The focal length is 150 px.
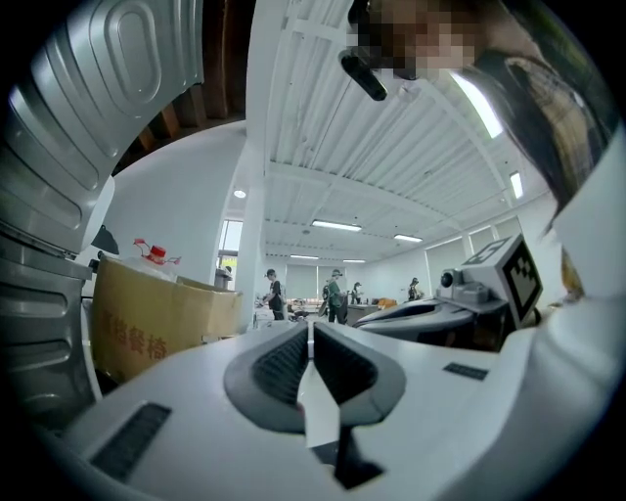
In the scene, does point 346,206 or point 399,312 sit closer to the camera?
point 399,312

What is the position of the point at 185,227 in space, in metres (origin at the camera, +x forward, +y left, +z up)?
(0.841, 0.898, 0.171)

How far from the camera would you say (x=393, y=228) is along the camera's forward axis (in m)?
3.773

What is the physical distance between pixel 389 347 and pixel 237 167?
4.922ft

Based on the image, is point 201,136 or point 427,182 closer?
point 201,136

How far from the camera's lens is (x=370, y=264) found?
5253mm

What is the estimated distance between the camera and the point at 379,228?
3.822 m

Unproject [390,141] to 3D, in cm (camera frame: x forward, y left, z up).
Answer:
(150.9, -99.6, 142.1)

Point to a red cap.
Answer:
[155,257]

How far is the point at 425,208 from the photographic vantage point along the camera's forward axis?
2.834m

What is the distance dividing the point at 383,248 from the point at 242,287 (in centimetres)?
451.2

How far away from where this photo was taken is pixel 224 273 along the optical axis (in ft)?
4.355

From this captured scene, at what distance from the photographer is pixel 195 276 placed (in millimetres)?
799

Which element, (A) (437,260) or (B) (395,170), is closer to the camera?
(B) (395,170)

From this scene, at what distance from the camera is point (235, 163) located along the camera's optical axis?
110.9cm

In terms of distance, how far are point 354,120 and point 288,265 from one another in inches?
153.47

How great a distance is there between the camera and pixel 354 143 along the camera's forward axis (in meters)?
1.605

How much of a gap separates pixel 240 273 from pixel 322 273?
3.305 m
